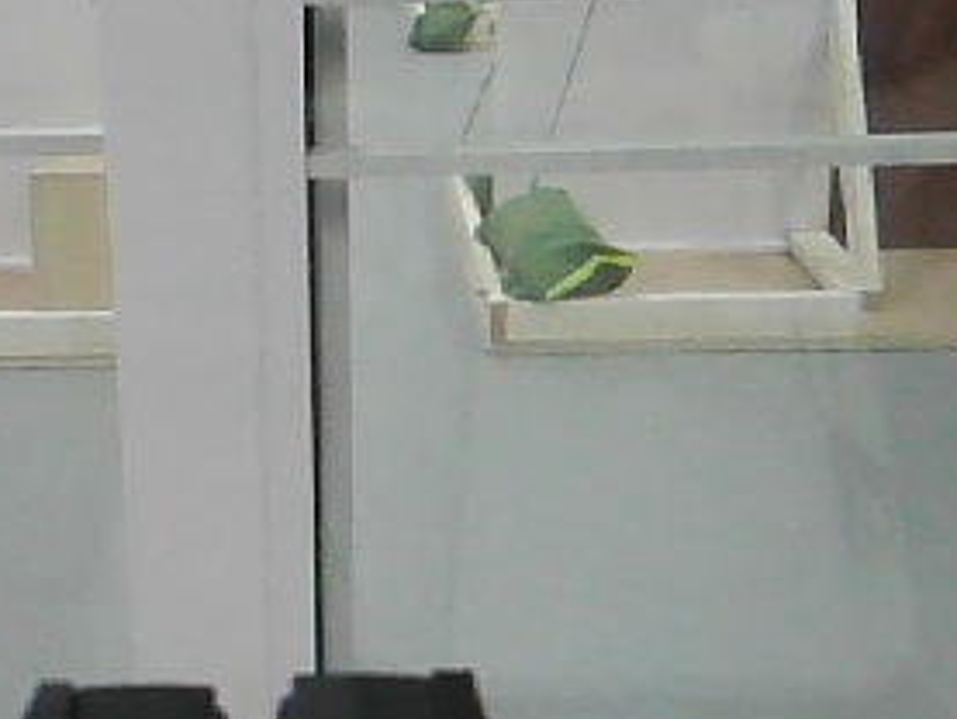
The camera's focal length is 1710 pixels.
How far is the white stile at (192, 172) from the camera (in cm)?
65.2
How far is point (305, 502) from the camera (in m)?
0.694
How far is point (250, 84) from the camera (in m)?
0.640
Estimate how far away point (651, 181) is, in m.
0.659
